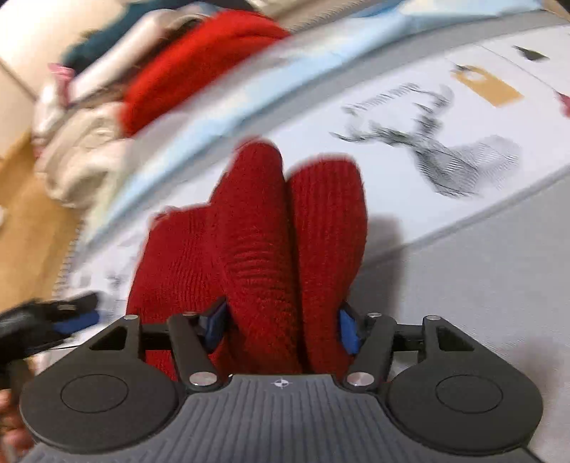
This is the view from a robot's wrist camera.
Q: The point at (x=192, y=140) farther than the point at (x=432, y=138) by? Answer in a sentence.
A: I'd say 14.9 inches.
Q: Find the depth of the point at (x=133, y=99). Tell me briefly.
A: Depth: 24.7 inches.
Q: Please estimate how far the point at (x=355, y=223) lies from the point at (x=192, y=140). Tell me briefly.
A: Roughly 25.3 inches in a straight line.
